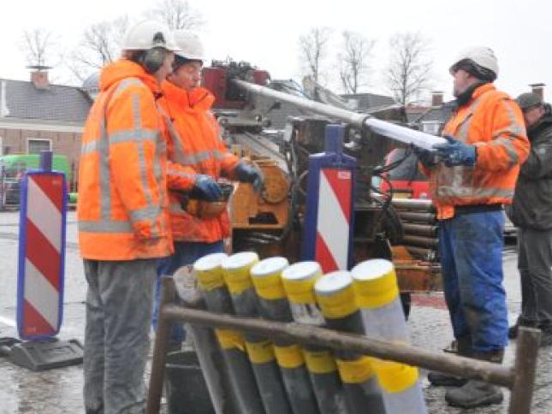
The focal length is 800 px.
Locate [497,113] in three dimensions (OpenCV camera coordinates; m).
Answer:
(1.32, -0.56, 4.91)

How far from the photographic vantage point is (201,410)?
172 inches

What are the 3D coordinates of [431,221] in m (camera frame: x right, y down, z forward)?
(1.31, 0.12, 6.90)

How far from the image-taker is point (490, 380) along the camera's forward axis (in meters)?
2.17

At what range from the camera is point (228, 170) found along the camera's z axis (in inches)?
195

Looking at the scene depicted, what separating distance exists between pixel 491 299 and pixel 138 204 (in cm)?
239

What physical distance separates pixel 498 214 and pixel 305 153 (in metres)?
1.69

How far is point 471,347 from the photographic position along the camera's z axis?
5239mm

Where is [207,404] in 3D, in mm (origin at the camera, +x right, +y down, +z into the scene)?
(-374, 1078, 4379)

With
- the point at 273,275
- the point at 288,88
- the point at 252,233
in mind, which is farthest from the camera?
the point at 288,88

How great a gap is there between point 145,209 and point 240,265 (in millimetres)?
1359

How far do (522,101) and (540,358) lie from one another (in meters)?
2.03

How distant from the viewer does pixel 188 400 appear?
14.3 ft

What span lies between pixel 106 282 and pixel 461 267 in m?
2.27

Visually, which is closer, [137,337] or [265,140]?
[137,337]

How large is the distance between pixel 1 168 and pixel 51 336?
77.6 feet

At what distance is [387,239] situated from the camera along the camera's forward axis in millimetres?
6843

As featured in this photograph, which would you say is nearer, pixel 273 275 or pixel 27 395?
pixel 273 275

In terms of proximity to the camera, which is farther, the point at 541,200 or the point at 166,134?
the point at 541,200

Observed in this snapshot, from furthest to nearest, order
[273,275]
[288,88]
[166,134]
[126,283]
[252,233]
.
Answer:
[288,88] → [252,233] → [166,134] → [126,283] → [273,275]

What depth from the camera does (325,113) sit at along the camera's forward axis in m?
6.50

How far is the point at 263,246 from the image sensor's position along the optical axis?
626cm

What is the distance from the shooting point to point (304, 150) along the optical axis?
621 cm
